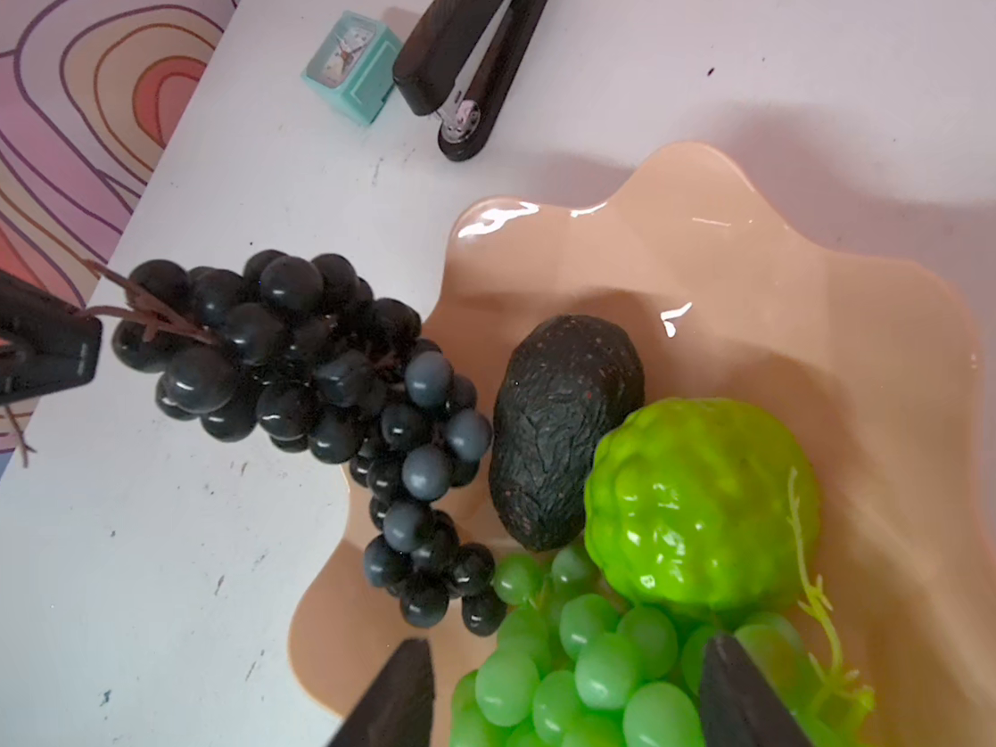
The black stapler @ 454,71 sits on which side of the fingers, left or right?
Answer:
left
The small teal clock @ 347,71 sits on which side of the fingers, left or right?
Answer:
left
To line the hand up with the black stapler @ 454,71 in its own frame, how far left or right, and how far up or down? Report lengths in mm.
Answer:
left: 60 / up: 55
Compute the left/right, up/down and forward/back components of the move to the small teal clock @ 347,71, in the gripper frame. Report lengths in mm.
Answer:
left: 148 / up: 48 / forward: 386
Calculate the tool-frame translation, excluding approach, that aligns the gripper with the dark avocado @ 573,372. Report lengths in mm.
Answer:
right: 4 / down: 23
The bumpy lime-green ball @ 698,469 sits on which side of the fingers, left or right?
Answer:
right
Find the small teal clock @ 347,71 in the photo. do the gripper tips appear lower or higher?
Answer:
Lower
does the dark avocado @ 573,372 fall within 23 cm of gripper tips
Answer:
Yep
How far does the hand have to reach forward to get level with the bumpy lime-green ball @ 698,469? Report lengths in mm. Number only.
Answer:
72
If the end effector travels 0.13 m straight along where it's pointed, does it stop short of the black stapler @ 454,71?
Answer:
Yep
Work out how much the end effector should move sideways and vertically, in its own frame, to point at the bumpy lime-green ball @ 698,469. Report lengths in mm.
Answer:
right: 39 / down: 23
